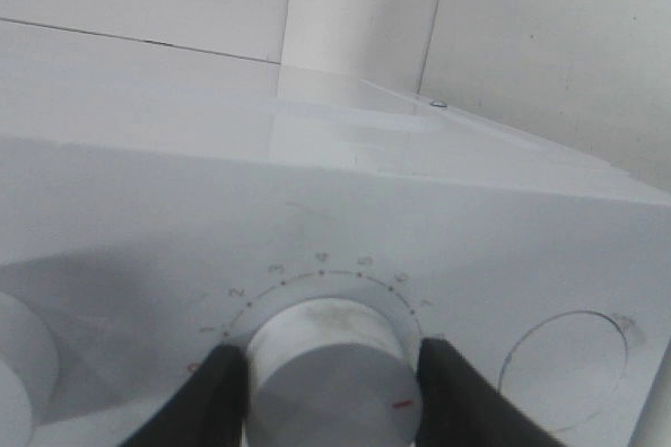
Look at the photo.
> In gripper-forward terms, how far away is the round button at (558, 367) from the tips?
Around 1.3 cm.
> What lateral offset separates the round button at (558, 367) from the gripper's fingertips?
5.6 cm right.
